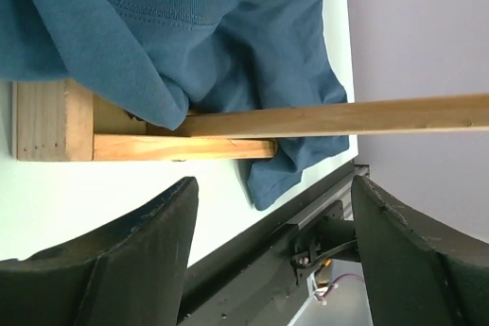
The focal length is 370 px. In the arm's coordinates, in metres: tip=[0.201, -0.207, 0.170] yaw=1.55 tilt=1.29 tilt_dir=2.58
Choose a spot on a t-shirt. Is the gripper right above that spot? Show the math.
T-shirt: pixel (122, 2)
Going straight down, the gripper lands at: (47, 180)
Offset right in the picture ~ -0.023 m (measured in the arm's xy plane; from this camera angle, the point appears right of the landing spot)
Offset up in the picture ~ 0.083 m
Picture right, in the arm's axes = (cos(yaw), sin(yaw)) = (cos(1.55), sin(1.55)) = (0.021, 1.000)
Picture up, in the arm's axes = (-sin(yaw), cos(yaw)) = (-1.000, 0.021)
Move = offset right * picture right + offset up * picture up = -0.023 * (0.021, 1.000) + 0.083 * (-1.000, 0.021) = (-0.083, -0.021) m
Goal = tip + move = (0.201, -0.207) + (-0.083, -0.021) = (0.118, -0.228) m
Distance to move = sqrt((-0.083)**2 + (-0.021)**2) = 0.086 m
Lined up (within 0.02 m)? 0.086 >= 0.02, so no
